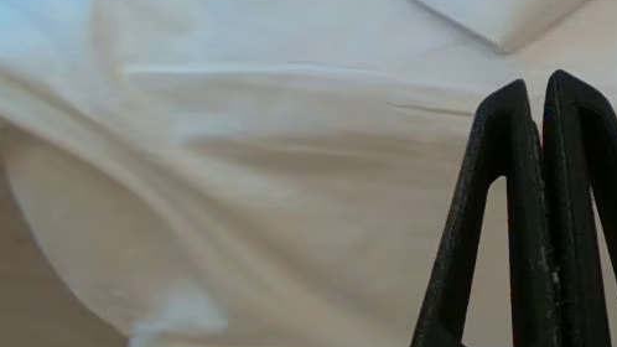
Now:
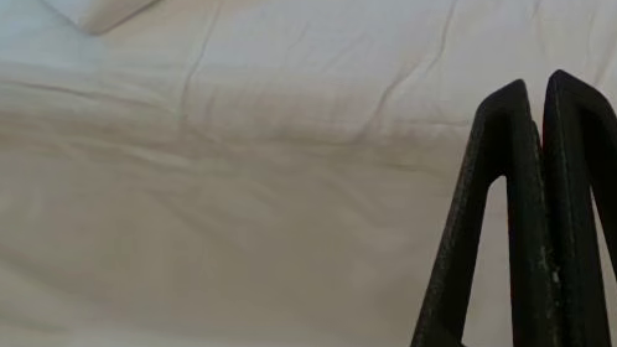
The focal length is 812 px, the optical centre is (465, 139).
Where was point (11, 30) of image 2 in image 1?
[402, 49]
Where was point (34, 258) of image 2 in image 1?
[371, 291]
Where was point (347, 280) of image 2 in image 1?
out of view
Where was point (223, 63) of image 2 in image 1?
out of view
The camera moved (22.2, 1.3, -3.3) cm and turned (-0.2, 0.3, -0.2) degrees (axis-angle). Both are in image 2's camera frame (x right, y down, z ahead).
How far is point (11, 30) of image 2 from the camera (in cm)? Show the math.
Match in image 1: (402, 49)
Lens distortion: small
With the camera's turn undone = (402, 49) rotated by (0.2, -0.3, 0.2) degrees = (398, 46)
Disparity in x = 398 - 11 = 387 px
Pixels from centre = 398 - 465 = -67 px
Depth = (focal length * move right - pixels from centre * move ahead) / disparity = (812 * 22.2 - (-67) * (-3.3)) / 387 = (18026.4 - 221.1) / 387 = 17805.3 / 387 = 46.0 cm
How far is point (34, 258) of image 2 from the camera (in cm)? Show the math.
Match in image 1: (371, 291)
Lens distortion: small
With the camera's turn undone = (371, 291) rotated by (0.2, -0.3, 0.2) degrees = (366, 288)
Disparity in x = 366 - 34 = 332 px
Pixels from centre = 366 - 465 = -99 px
Depth = (focal length * move right - pixels from centre * move ahead) / disparity = (812 * 22.2 - (-99) * (-3.3)) / 332 = (18026.4 - 326.7) / 332 = 17699.7 / 332 = 53.3 cm
